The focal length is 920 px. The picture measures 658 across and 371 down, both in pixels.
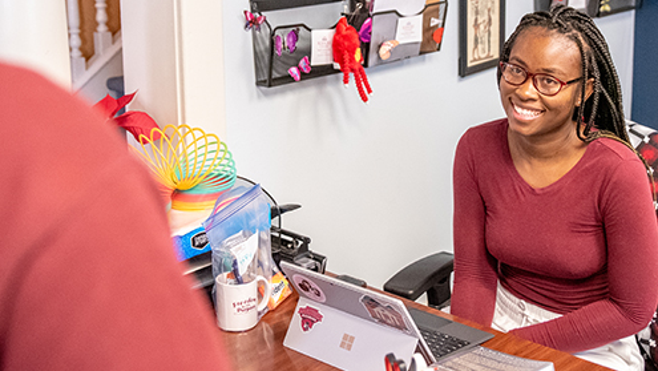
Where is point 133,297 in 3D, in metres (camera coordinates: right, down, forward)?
(-0.09, 0.05, 0.43)

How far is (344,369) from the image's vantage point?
153 centimetres

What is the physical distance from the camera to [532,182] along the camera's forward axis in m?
1.87

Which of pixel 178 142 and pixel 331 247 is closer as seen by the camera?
pixel 178 142

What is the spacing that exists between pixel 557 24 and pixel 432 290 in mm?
671

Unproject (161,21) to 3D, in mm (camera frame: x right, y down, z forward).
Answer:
(-372, -364, 2042)

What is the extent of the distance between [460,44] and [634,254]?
117cm

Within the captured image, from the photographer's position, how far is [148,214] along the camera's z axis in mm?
445

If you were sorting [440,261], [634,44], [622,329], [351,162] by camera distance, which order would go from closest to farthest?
[622,329], [440,261], [351,162], [634,44]

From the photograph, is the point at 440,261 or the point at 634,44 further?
the point at 634,44

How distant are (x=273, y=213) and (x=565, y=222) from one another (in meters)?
0.63

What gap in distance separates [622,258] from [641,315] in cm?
12

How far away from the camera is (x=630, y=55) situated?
3.63 m

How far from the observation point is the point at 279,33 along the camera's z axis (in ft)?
7.11

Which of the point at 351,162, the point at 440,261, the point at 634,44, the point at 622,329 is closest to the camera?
the point at 622,329

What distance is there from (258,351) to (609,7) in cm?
227

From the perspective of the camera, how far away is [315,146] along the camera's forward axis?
2.42 m

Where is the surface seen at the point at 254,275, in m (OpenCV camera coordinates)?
(-0.14, 0.17, 1.72)

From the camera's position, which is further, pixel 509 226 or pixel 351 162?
pixel 351 162

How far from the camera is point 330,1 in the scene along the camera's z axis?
90.0 inches

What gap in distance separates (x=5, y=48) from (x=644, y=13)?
2.60 metres

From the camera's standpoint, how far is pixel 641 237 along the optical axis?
1741 mm

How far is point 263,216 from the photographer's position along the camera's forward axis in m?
1.80
